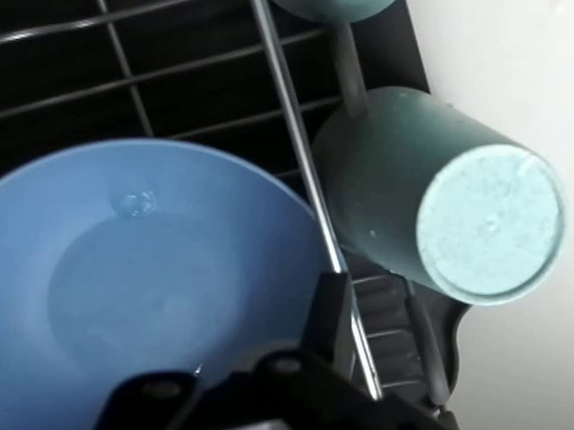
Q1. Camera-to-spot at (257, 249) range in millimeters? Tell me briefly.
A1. About 328 millimeters from the camera.

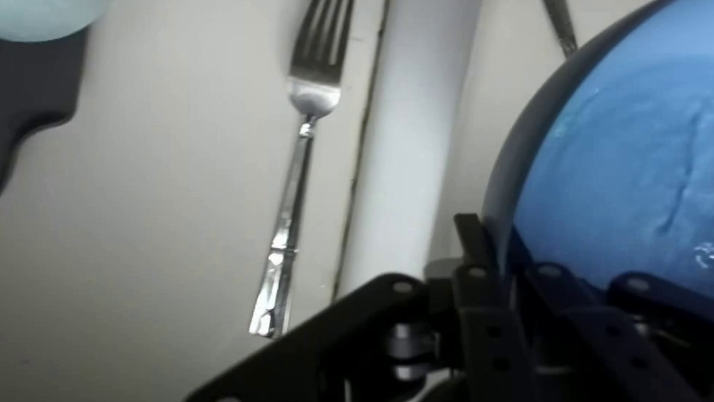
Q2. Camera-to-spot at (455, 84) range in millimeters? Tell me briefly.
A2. About 267 millimeters from the camera.

